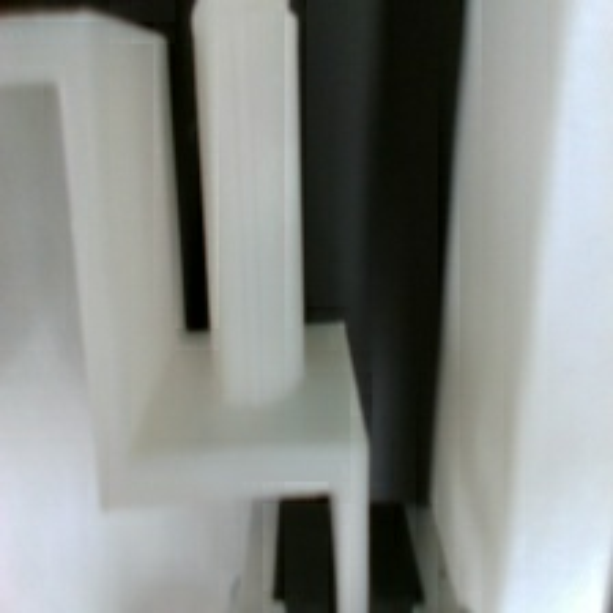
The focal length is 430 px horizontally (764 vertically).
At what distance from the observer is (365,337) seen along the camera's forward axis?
88 millimetres

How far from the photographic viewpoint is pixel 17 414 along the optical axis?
8.2cm

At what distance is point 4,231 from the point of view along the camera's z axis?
0.08m

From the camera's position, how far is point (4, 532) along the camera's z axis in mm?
85
